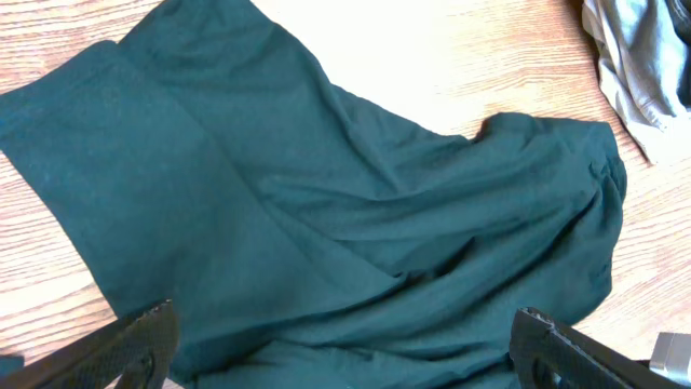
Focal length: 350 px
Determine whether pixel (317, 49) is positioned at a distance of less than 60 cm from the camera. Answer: Yes.
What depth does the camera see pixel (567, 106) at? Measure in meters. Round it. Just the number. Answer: 0.44
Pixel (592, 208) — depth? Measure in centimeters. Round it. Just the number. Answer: 40
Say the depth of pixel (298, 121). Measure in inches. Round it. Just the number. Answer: 14
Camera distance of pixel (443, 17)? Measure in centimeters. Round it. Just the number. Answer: 40
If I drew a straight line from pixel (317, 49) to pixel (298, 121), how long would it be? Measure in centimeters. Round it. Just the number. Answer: 8
